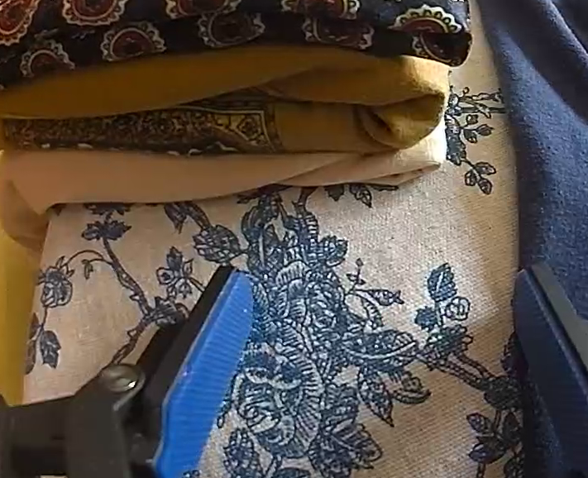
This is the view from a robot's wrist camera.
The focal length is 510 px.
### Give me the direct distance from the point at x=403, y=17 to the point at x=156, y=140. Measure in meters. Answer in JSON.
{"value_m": 0.074}

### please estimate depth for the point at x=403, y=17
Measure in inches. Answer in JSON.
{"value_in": 3.6}

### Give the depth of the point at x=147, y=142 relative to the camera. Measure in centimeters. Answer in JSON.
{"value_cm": 13.5}

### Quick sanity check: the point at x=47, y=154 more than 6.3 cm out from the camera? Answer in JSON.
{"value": true}

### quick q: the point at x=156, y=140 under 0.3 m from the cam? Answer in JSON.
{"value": true}

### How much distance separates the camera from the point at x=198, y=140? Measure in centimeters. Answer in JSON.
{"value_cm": 13.2}

